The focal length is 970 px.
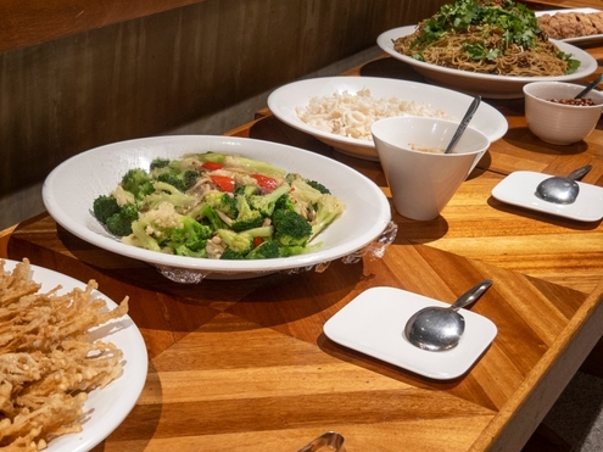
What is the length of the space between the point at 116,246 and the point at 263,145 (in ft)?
1.68

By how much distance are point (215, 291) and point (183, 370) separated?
0.24 metres

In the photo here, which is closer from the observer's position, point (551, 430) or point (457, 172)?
point (457, 172)

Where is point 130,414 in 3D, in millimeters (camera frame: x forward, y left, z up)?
(1174, 211, -233)

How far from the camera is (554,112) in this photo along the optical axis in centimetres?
219

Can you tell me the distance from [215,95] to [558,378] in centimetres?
111

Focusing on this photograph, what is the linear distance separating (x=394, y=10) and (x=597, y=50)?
25.2 inches

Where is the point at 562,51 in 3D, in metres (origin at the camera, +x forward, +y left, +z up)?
(2.72, -0.69, 0.46)

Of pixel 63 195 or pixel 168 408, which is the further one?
pixel 63 195

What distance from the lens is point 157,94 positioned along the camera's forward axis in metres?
2.07

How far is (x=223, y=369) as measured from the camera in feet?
4.21

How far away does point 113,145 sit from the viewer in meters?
1.68

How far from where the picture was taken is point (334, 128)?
205cm

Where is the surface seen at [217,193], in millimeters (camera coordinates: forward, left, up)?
(1531, 133, 51)

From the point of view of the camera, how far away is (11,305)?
1.08 meters

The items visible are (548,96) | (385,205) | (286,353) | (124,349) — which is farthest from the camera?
(548,96)

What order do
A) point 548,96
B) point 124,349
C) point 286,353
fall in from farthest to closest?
point 548,96
point 286,353
point 124,349

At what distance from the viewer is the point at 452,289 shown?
61.5 inches

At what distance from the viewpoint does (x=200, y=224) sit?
4.82 ft

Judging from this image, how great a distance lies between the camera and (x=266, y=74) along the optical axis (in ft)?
8.07

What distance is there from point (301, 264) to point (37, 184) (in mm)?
647

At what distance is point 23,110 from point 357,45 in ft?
4.63

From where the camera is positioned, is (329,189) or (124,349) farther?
(329,189)
